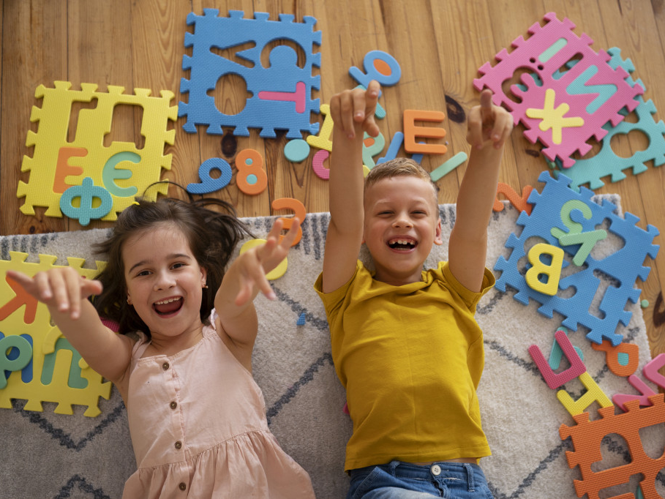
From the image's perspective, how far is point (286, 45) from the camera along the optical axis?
4.80 feet

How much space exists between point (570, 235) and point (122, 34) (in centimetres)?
136

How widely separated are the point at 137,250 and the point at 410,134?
2.58ft

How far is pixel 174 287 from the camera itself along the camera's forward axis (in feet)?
3.54

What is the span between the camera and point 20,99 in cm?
137

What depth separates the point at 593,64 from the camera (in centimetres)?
154

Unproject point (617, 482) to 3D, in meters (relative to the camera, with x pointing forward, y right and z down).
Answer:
(1.24, 0.68, 0.56)

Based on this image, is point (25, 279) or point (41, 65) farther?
point (41, 65)

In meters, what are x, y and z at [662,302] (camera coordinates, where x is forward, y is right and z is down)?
(1.42, 0.90, 0.15)

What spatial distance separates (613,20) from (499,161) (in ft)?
3.24

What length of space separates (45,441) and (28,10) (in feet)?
3.82

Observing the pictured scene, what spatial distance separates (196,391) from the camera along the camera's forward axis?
1061 millimetres

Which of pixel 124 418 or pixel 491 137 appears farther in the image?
pixel 124 418

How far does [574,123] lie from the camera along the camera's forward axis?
1.48 m

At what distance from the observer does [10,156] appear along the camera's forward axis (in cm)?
133

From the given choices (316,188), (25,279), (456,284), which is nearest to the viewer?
(25,279)

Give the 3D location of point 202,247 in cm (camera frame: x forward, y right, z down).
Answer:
(120, -31, 0)

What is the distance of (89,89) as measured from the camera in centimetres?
137

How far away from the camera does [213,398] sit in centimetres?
106

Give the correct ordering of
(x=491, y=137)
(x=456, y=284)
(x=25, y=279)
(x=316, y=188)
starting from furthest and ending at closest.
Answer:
(x=316, y=188)
(x=456, y=284)
(x=491, y=137)
(x=25, y=279)

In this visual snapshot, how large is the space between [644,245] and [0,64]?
1838 mm

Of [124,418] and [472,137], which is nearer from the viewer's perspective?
[472,137]

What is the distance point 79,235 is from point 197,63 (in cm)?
56
